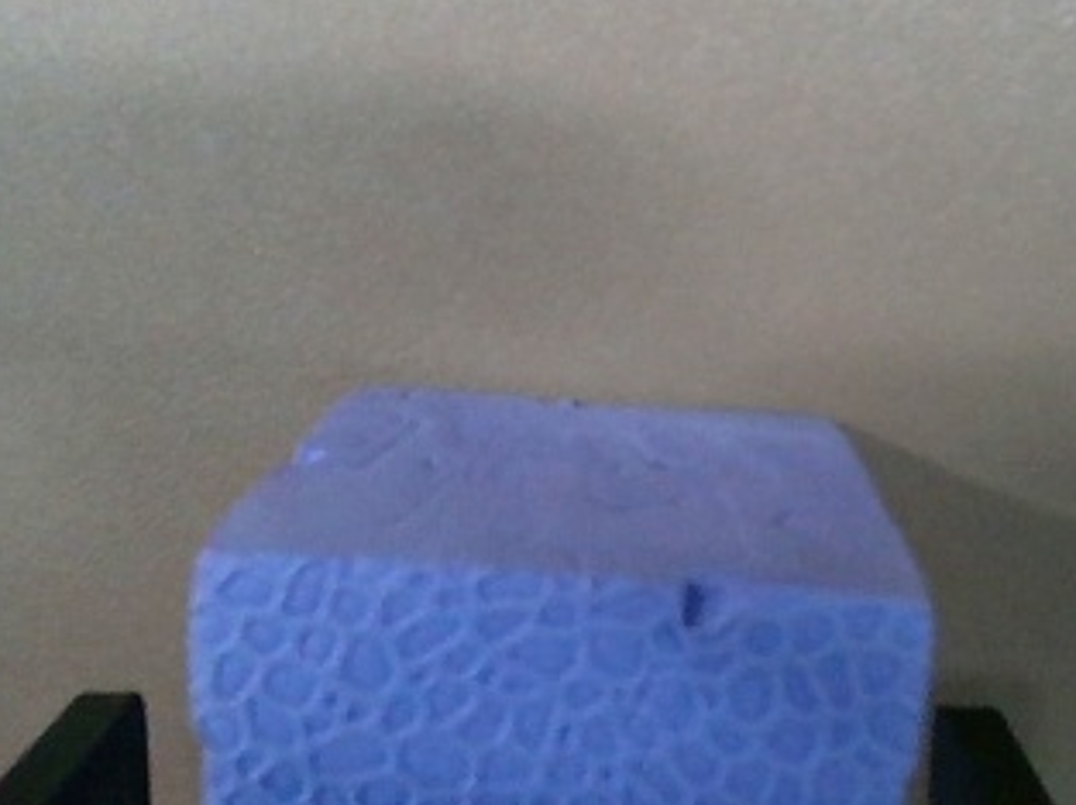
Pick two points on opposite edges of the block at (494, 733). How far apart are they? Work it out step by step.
Actual size ≈ 5.9 cm
Opposite edges: (201, 735), (919, 731)
Size in pixels = √((919 - 201)² + (735 - 731)²) = 718 px
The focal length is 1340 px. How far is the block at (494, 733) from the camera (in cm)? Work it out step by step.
Depth = focal length × actual size / size in pixels = 1340 × 5.9 / 718 = 11.0 cm
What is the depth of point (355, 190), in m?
0.16
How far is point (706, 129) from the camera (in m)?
0.16
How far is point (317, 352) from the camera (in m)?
0.16
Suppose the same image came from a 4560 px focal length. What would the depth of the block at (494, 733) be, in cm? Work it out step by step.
Depth = focal length × actual size / size in pixels = 4560 × 5.9 / 718 = 37.5 cm
